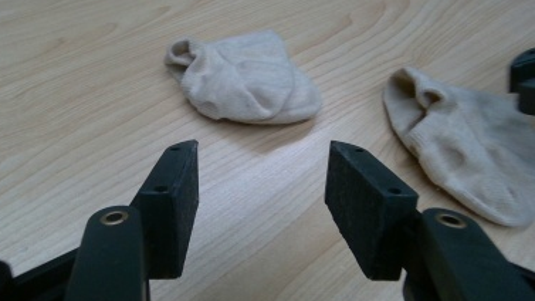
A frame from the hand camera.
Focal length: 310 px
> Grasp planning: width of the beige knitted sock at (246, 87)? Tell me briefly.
roughly 9 centimeters
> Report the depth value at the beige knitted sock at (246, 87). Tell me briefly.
Close to 18 centimeters.
